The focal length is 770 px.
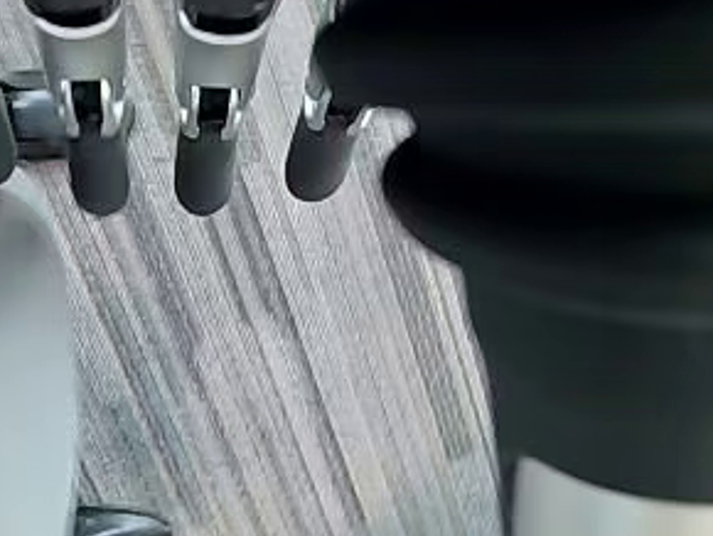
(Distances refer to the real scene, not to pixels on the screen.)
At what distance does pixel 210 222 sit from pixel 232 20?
0.523 m

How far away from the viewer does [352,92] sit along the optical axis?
0.070 meters

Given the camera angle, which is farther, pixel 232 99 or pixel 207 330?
pixel 207 330

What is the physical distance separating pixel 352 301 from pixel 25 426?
58.7 cm

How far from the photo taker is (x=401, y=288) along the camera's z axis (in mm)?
723

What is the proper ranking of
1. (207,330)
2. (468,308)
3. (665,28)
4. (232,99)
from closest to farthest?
1. (665,28)
2. (468,308)
3. (232,99)
4. (207,330)

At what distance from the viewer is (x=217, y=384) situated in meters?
0.678

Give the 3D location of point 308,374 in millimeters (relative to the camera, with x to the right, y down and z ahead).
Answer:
(-43, 98, 707)

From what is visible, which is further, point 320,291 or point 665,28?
point 320,291

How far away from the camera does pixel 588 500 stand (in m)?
0.074

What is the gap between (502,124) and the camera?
0.199 feet

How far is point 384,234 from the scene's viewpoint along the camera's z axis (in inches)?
27.85

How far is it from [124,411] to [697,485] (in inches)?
25.04

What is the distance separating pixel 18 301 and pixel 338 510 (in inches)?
25.70

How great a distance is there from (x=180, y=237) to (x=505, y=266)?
1.965ft

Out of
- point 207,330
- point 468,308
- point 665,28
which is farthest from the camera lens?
point 207,330

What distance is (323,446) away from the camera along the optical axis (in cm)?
72.7

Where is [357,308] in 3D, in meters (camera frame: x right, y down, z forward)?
(0.000, 0.037, 0.712)

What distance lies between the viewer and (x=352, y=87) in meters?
0.069

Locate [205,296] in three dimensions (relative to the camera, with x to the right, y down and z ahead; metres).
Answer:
(-0.130, 0.024, 0.659)

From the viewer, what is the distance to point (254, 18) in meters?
0.139
